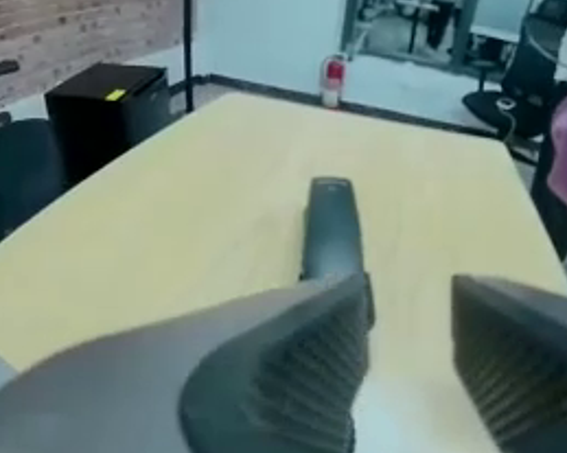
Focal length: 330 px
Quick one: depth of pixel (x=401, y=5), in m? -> 2.00 metres.
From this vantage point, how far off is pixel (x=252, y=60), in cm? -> 241 centimetres.
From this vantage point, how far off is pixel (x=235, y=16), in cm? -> 224 centimetres.
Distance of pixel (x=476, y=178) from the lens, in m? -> 0.46 metres.
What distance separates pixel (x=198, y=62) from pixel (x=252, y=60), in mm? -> 470 millimetres.
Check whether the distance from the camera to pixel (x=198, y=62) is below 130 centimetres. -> No.
